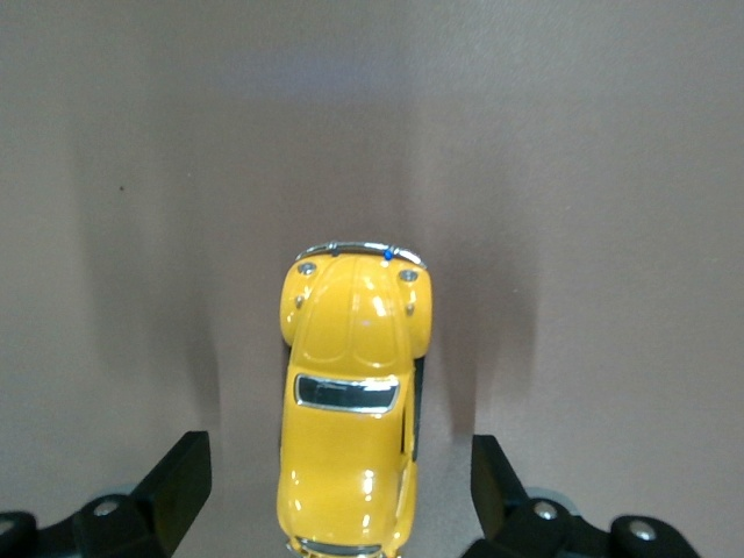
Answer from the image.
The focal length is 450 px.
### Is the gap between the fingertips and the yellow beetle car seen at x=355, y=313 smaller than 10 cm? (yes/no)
yes

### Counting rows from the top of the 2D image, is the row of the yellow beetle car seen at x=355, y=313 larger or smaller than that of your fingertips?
smaller

